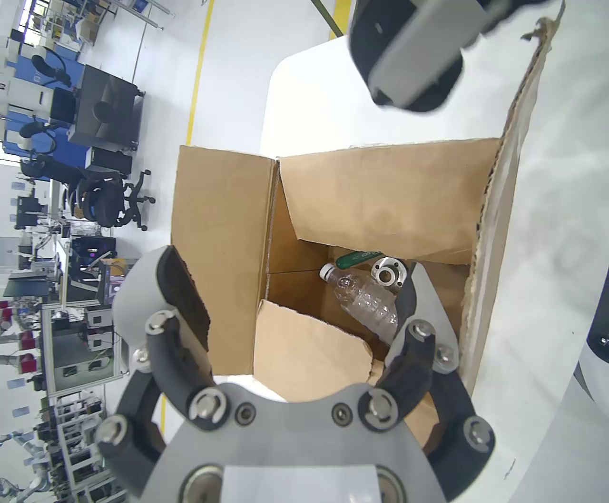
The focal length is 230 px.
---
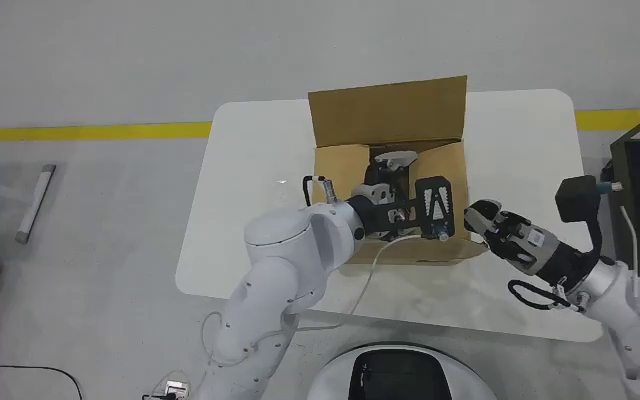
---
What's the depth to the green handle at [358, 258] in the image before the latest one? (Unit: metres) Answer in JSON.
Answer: {"estimate_m": 0.38}
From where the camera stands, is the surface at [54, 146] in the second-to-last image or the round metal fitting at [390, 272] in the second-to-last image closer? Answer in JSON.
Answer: {"estimate": "round metal fitting at [390, 272] in the second-to-last image"}
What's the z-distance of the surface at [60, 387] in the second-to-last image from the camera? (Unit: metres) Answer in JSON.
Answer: {"estimate_m": 2.44}
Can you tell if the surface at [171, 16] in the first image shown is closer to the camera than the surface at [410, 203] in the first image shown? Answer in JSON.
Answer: {"estimate": false}
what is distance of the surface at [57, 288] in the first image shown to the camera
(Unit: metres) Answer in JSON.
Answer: {"estimate_m": 2.27}
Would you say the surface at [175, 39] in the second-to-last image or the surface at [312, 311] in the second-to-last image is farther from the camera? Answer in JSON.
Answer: {"estimate": "surface at [175, 39] in the second-to-last image"}
